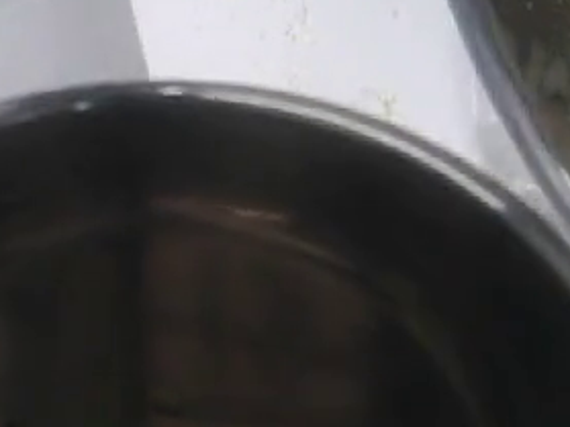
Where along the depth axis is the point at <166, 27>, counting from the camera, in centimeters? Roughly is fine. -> About 45 cm.
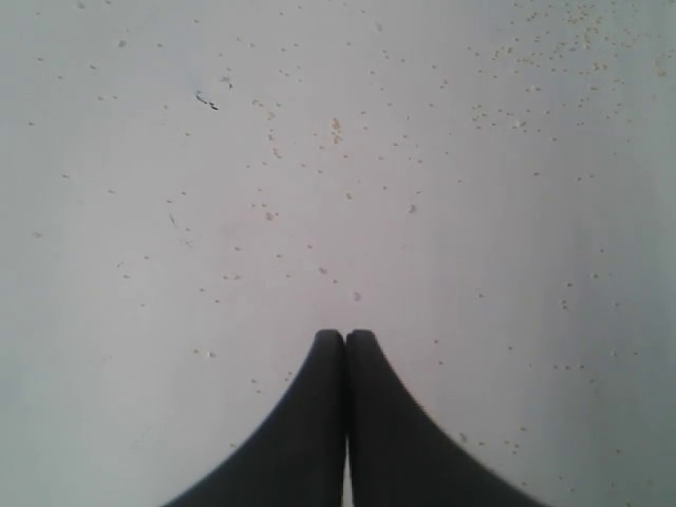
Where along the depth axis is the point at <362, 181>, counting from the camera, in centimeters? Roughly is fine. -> About 29 cm.
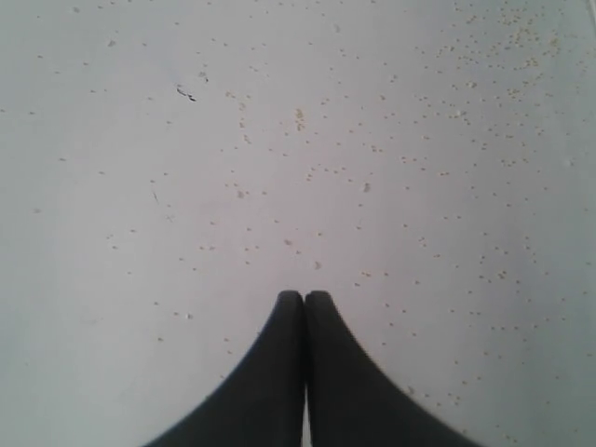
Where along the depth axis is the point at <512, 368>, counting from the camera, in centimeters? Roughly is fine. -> About 28 cm.
